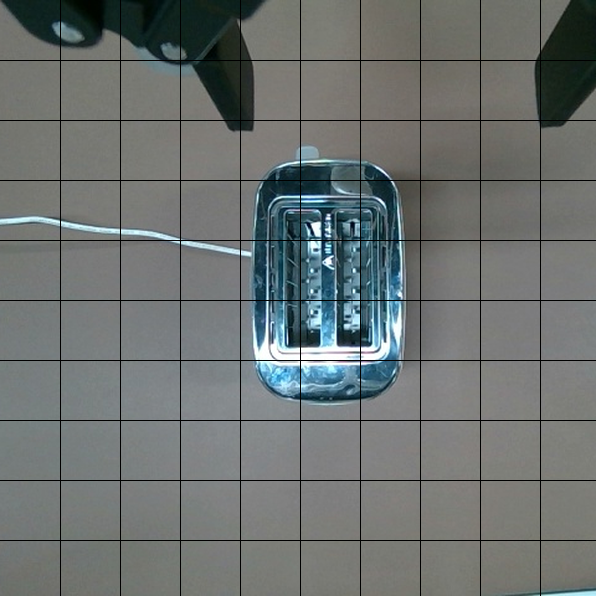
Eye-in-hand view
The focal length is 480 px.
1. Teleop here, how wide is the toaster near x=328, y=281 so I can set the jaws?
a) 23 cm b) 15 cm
b
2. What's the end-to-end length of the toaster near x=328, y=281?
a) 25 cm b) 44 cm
a
